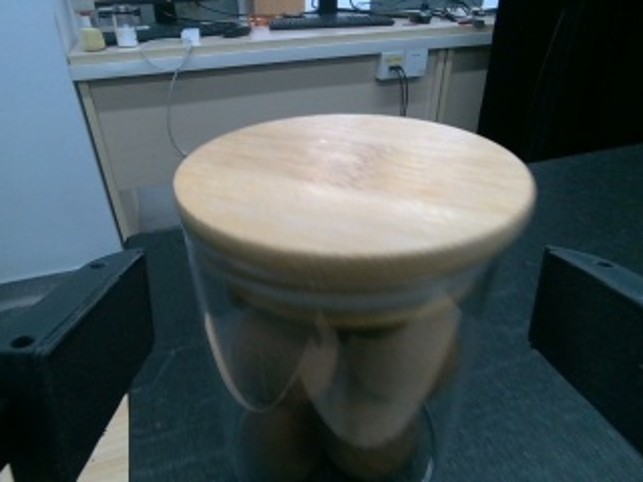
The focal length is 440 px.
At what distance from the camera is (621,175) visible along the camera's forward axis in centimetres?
29.9

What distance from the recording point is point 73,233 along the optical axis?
135.1 cm

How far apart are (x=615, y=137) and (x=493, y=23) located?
0.545 metres

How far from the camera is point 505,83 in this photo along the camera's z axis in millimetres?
1442

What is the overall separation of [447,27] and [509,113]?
13.86 inches

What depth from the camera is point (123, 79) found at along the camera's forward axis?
3.938 feet

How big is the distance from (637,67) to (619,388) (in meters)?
1.550

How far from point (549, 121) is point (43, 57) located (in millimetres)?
1475

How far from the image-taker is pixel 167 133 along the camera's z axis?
132.6 centimetres

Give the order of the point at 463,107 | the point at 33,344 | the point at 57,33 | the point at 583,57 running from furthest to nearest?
the point at 463,107
the point at 583,57
the point at 57,33
the point at 33,344

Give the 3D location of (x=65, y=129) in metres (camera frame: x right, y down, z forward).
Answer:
(-0.737, -0.321, 1.202)

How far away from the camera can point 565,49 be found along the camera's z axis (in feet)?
4.221

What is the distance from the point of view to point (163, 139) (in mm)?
1333

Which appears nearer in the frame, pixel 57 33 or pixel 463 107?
pixel 57 33

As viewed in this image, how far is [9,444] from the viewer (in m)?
0.060

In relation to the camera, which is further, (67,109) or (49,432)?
(67,109)

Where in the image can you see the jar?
(350, 302)

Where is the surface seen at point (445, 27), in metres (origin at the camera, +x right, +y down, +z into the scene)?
(0.405, -0.707, 1.464)
